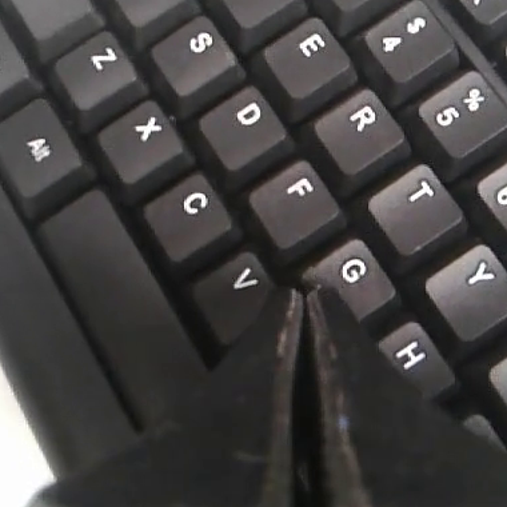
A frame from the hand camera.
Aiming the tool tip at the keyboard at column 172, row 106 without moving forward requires 27 mm to the left and 41 mm up.
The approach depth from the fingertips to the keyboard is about 37 mm.
